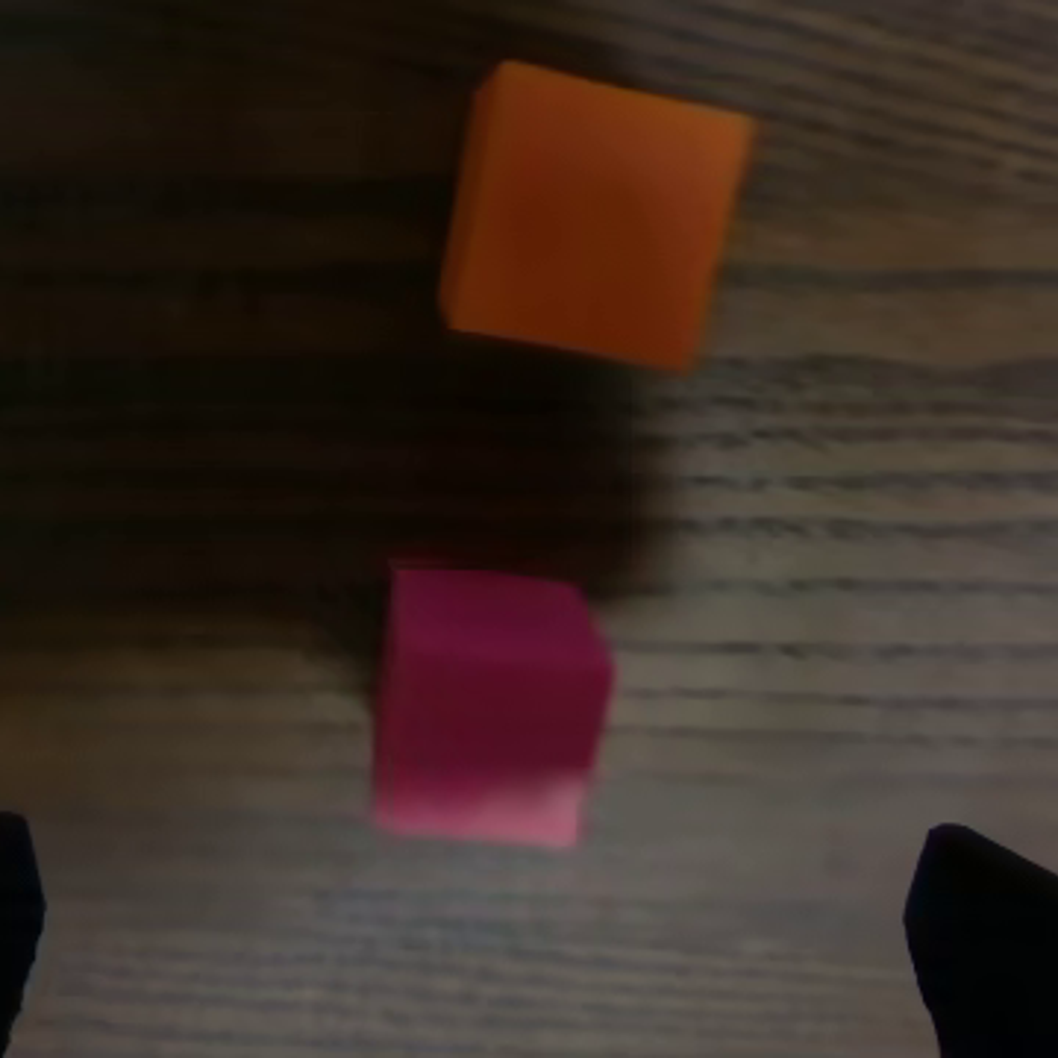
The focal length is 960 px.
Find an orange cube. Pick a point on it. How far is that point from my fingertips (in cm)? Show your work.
Where the fingertips would meet: pixel (463, 883), depth ≈ 9.6 cm
Orange cube: pixel (603, 166), depth ≈ 9.1 cm
Forward = object depth − fingertip depth = 9.1 − 9.6 = -0.5 cm
Right of the fingertips ≈ 1.3 cm
Down from the fingertips ≈ -7.1 cm
Distance = √(forward² + right² + down²) = √((-0.5)² + 1.3² + (-7.1)²) = 7.2 cm
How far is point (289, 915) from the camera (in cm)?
14.8
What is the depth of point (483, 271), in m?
0.093
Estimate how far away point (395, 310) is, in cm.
12.0
